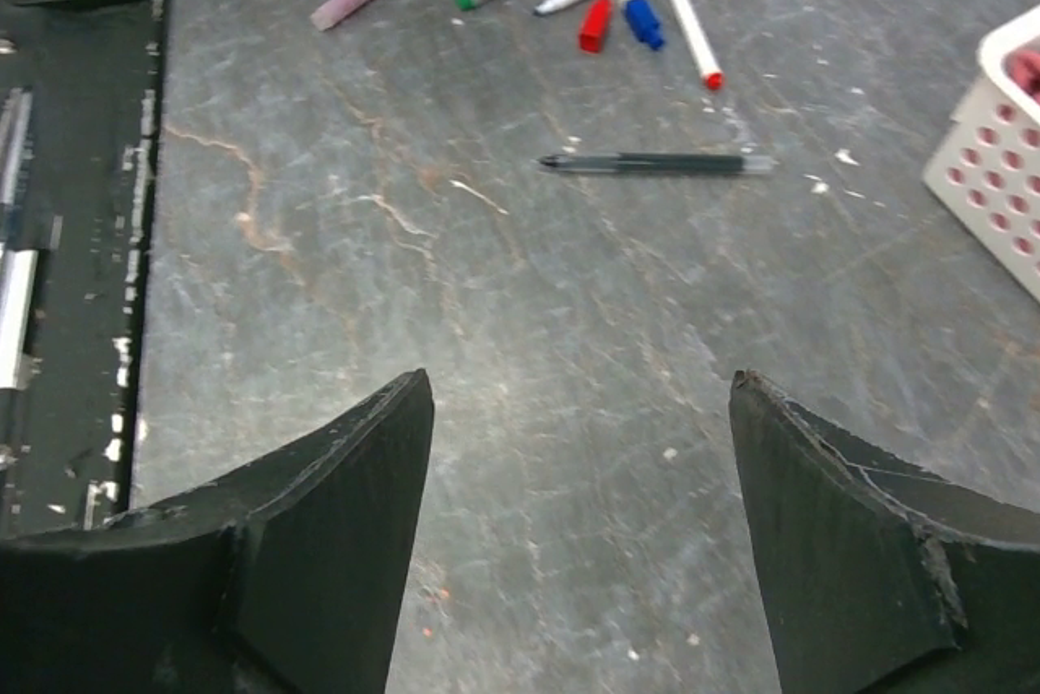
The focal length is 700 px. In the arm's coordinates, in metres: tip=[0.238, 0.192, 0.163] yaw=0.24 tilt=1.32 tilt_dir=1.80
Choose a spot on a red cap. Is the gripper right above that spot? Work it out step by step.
Red cap: at (598, 15)
Going straight down, the gripper lands at: (568, 505)
Error right in the picture ≈ 0.013 m
Error up in the picture ≈ 0.262 m
Picture right, in the arm's axes = (cos(yaw), sin(yaw)) = (cos(0.24), sin(0.24)) = (0.971, 0.238)
Picture up, in the arm's axes = (-sin(yaw), cos(yaw)) = (-0.238, 0.971)
Move = error right * picture right + error up * picture up = 0.013 * (0.971, 0.238) + 0.262 * (-0.238, 0.971) = (-0.050, 0.257) m
Target = tip + move = (0.238, 0.192) + (-0.050, 0.257) = (0.188, 0.449) m
Distance to move = sqrt((-0.050)^2 + 0.257^2) = 0.262 m
Lined up (within 0.02 m)? 0.262 >= 0.02, so no
